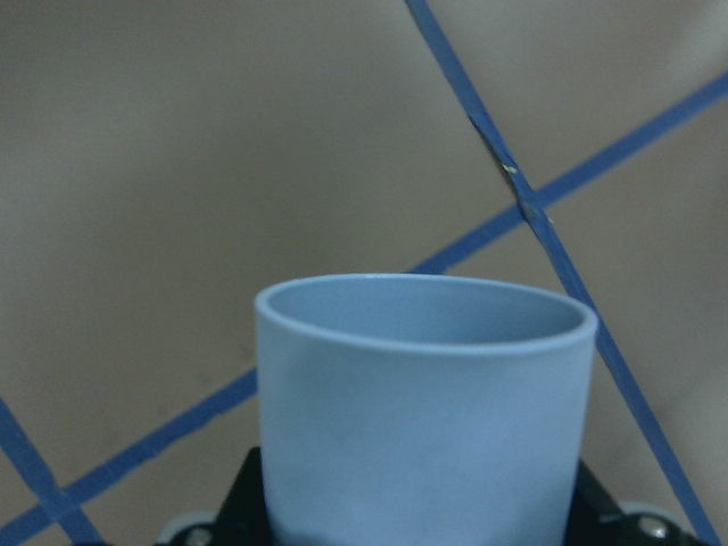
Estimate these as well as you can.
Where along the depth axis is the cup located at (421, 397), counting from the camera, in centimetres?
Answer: 10 centimetres
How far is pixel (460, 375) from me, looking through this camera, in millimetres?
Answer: 99 millimetres
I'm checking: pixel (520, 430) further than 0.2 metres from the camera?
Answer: no
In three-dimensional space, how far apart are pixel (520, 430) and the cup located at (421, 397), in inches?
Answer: 1 inch
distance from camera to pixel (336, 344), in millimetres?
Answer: 101 millimetres
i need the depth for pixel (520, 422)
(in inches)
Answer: 4 inches
